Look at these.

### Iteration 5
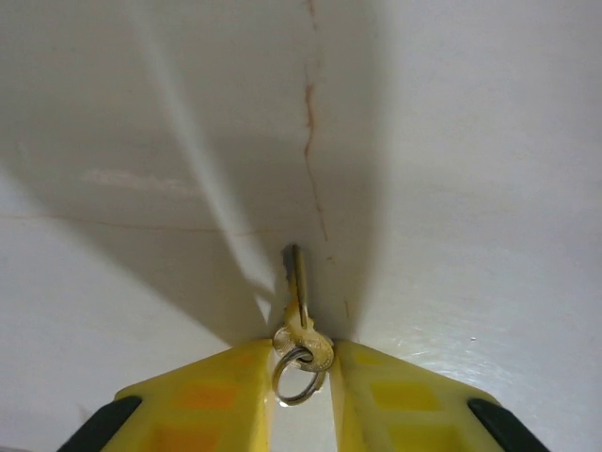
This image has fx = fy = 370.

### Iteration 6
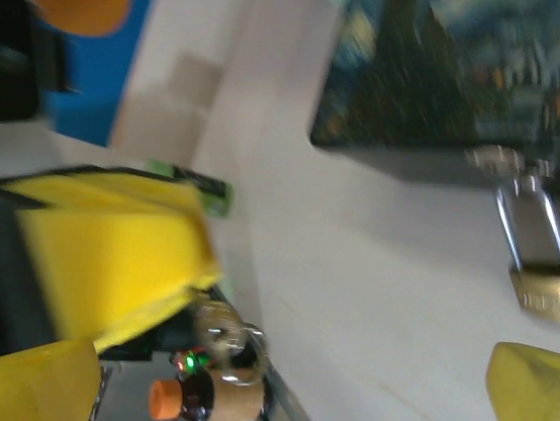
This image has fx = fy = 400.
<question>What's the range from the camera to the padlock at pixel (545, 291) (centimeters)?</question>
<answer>About 17.4cm from the camera.</answer>
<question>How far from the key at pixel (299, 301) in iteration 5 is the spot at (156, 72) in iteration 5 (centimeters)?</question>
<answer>I get 5.4cm.</answer>
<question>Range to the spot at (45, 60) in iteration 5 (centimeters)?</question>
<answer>Approximately 6.7cm.</answer>

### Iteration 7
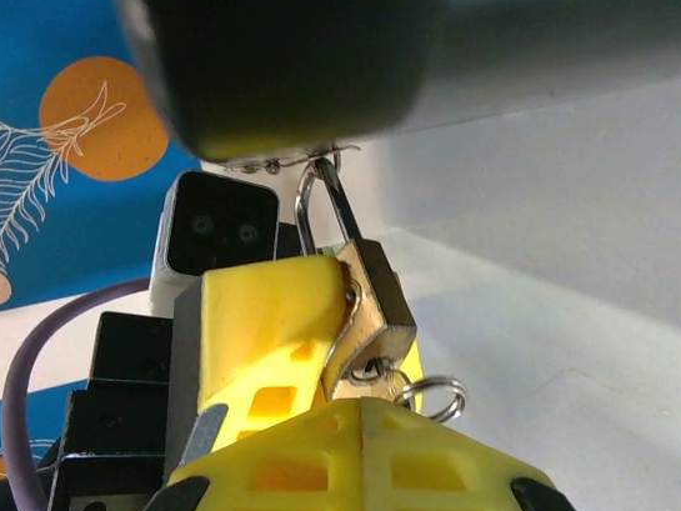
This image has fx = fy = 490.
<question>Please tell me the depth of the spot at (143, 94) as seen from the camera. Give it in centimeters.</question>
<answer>That's 66.7cm.</answer>
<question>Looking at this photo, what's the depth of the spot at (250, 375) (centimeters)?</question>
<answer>Approximately 10.4cm.</answer>
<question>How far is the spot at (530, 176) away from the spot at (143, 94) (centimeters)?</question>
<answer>The distance is about 64.8cm.</answer>
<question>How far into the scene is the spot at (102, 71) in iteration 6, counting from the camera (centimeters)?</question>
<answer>Approximately 61.8cm.</answer>

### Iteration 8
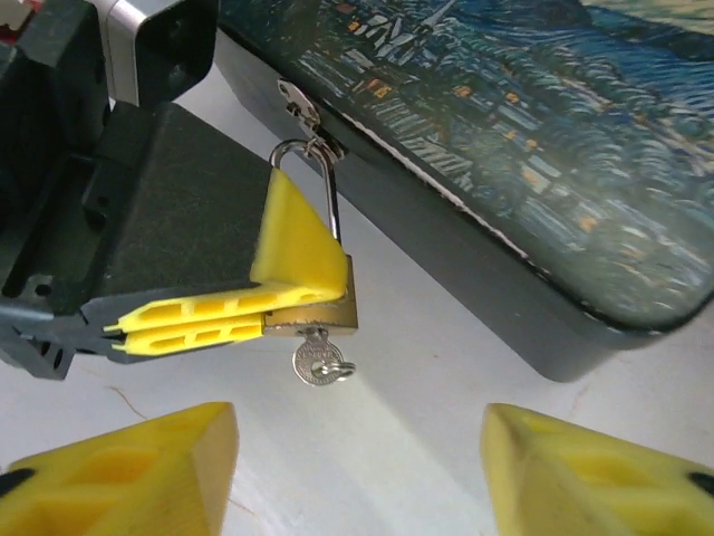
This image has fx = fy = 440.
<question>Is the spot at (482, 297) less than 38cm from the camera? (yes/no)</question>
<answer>yes</answer>
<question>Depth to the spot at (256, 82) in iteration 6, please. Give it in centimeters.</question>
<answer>Somewhere near 55.0cm.</answer>

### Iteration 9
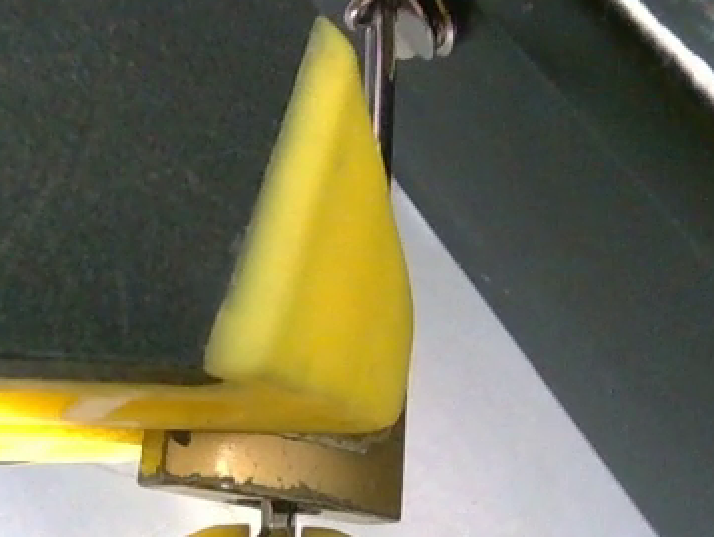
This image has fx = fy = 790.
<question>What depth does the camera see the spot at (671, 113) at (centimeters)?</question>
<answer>Estimated at 7.7cm.</answer>
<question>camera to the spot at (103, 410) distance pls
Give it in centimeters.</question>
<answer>About 6.2cm from the camera.</answer>

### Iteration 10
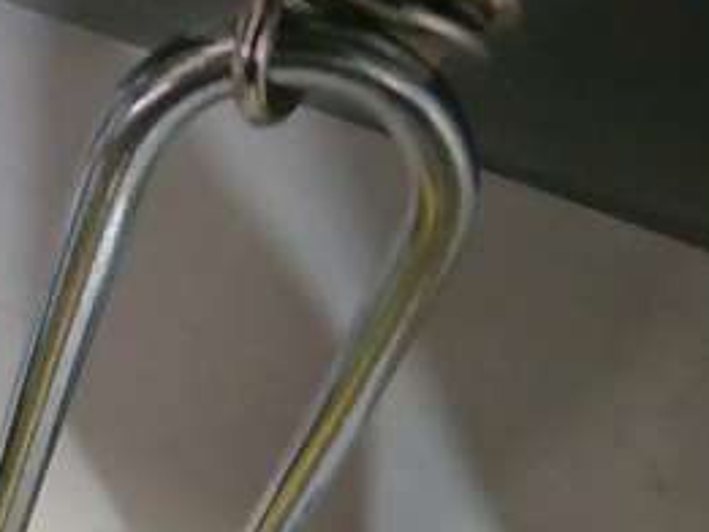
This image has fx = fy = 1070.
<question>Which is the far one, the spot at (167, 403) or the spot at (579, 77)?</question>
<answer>The spot at (167, 403), by depth.</answer>
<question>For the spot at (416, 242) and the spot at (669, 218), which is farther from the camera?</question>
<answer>That would be the spot at (669, 218).</answer>
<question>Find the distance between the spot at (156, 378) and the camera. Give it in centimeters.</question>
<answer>12.5cm from the camera.</answer>
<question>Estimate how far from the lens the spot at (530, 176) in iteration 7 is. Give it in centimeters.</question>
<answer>Depth: 14.1cm.</answer>
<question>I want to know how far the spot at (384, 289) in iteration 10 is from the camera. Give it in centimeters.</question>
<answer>Depth: 7.1cm.</answer>
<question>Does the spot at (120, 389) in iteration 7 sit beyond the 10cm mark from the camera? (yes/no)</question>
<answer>yes</answer>
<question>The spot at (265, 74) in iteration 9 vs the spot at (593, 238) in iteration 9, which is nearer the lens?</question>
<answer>The spot at (265, 74) in iteration 9 is in front.</answer>
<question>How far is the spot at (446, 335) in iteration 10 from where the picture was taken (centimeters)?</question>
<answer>Its depth is about 11.3cm.</answer>
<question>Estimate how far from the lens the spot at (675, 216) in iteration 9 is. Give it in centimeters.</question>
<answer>It's 8.4cm away.</answer>
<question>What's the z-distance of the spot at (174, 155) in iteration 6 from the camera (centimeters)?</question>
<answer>70.7cm.</answer>
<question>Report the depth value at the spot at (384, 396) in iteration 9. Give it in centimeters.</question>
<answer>8.3cm from the camera.</answer>
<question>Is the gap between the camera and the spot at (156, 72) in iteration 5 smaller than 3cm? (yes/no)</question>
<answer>no</answer>
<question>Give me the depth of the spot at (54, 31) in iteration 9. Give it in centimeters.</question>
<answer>About 5.1cm from the camera.</answer>
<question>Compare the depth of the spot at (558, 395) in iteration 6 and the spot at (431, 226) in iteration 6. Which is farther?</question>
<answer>The spot at (431, 226) in iteration 6 is deeper.</answer>
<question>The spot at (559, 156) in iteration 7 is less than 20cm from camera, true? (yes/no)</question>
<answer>yes</answer>
